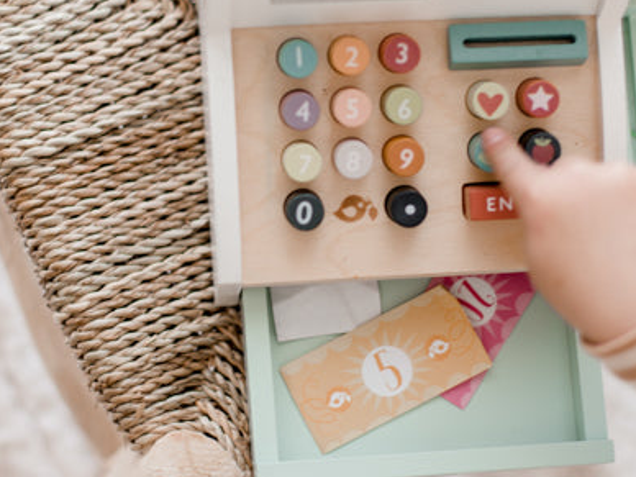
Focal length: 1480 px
Q1. Tell me if the pink play card at <487, 315> is wider than 0.06 m. Write 1 for yes and 0 for no.
A1. 0

Q2. How long is the orange paper note at <384, 367>, in metres?
A2. Maybe 0.094 m.

Q3. Could a parallel gripper set to 0.1 m close around the orange paper note at <384, 367>? Write 1 for yes and 0 for no.
A3. 1

Q4. What distance is there between the pink play card at <487, 315> and the toy cash register at <413, 90>, in metres?
A4. About 0.127 m apart.

